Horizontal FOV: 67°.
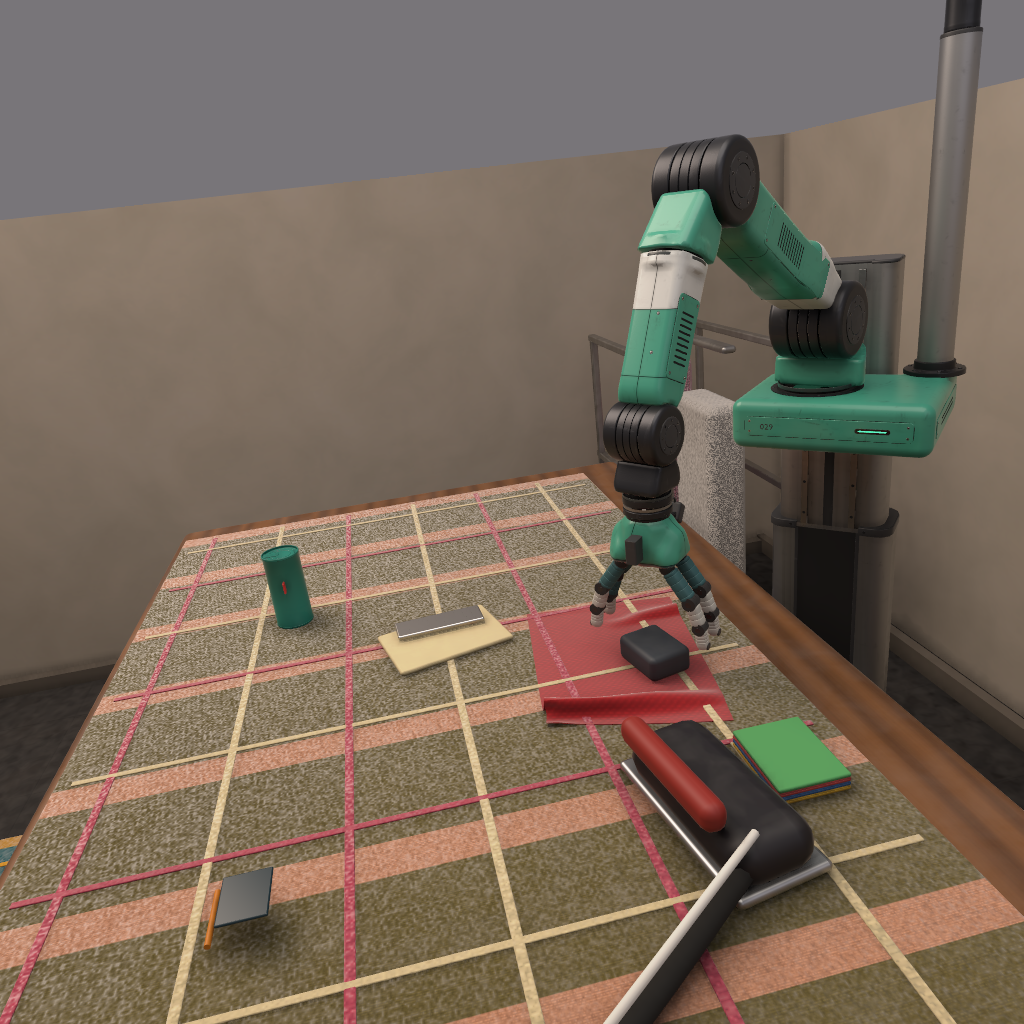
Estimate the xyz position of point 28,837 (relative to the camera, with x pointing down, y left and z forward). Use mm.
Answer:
(352, 524, 843)

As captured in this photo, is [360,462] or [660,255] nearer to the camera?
[660,255]

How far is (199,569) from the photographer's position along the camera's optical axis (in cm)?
149.2

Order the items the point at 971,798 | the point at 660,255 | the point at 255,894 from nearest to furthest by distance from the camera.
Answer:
the point at 255,894 → the point at 971,798 → the point at 660,255

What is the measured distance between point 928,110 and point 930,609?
4.439 ft

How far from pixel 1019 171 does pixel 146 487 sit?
2.579 meters

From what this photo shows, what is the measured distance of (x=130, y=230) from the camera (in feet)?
7.625

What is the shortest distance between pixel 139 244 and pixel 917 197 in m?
2.209

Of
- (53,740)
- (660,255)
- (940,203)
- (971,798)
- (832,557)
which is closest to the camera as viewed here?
(971,798)

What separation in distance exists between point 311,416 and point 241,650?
1.548 metres

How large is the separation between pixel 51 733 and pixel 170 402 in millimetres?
1104

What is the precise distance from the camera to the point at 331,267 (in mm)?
2467

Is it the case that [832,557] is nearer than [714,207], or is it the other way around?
[714,207]

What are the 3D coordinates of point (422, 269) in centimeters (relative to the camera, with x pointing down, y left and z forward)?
(-78.6, 29.0, 252.3)

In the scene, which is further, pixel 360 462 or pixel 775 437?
pixel 360 462

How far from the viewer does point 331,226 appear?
2.428 meters

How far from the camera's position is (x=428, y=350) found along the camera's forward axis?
2.611 meters

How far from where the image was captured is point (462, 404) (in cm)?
269.4

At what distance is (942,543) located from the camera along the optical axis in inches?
86.28

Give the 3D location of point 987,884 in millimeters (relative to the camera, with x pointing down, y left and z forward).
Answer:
(312, -398, 652)

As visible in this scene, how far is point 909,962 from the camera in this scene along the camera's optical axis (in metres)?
0.594

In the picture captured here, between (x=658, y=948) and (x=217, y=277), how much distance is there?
91.52 inches

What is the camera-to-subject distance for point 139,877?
0.764m
